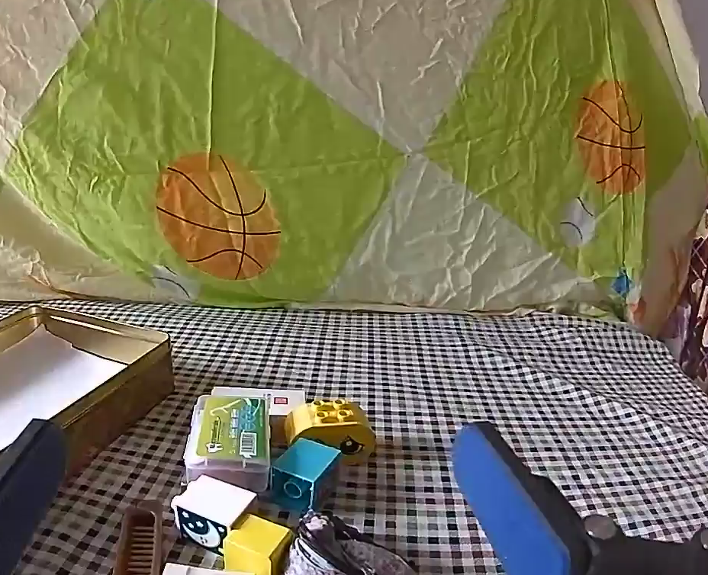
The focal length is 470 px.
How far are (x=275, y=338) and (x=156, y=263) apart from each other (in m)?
0.185

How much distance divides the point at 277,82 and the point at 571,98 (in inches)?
15.28

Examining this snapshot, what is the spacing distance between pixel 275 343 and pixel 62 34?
1.550 ft

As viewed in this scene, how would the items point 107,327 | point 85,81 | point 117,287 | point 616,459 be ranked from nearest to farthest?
point 616,459
point 107,327
point 85,81
point 117,287

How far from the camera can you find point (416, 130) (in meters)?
0.541

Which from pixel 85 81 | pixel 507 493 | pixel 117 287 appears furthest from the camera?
pixel 117 287

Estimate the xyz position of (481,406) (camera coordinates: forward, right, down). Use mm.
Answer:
(412, 120, 107)

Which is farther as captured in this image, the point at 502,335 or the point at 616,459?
the point at 502,335

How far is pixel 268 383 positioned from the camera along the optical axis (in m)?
0.429

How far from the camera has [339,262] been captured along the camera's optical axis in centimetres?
57.6

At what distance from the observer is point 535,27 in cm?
51.8

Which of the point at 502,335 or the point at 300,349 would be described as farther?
the point at 502,335

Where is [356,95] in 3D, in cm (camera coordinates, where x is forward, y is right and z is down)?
(52.1, 1.0, -22.4)

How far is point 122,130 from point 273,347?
1.042 ft

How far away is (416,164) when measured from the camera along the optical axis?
552 mm

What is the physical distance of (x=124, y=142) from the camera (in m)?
0.496

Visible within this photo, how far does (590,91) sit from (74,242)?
29.00 inches

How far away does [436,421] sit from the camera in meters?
0.386

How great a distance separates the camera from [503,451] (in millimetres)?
97

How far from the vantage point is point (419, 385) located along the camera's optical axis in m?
0.443

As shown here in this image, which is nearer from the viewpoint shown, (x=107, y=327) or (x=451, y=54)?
(x=107, y=327)

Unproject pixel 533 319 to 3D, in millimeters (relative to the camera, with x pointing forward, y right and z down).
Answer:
(601, 244, 41)

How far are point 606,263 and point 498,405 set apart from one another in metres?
0.333
